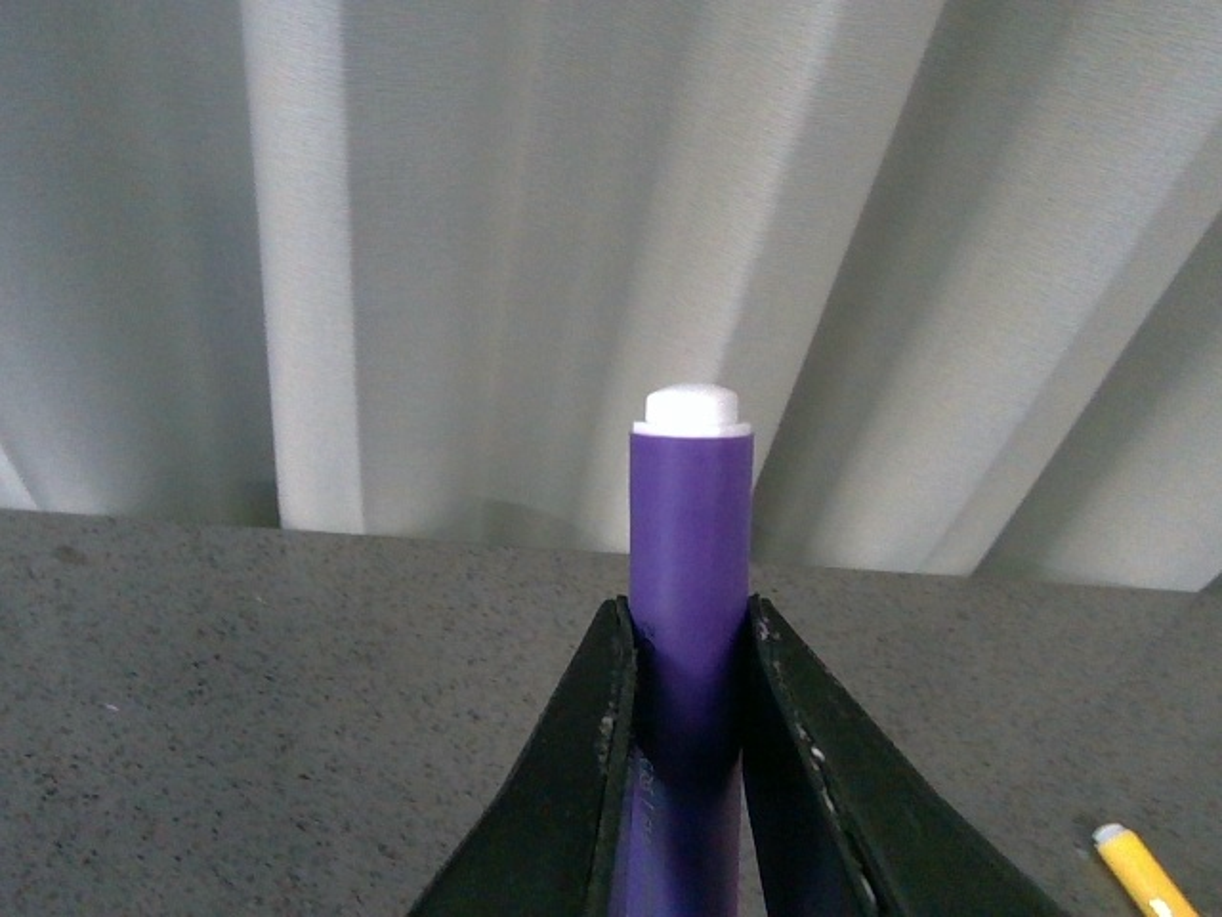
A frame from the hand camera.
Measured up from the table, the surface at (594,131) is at 20 cm.
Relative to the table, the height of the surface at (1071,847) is 0 cm.
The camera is 27 cm above the table.
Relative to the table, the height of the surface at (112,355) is 8 cm.
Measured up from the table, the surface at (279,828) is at 0 cm.
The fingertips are 19 cm off the table.
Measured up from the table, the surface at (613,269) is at 14 cm.
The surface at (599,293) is 13 cm above the table.
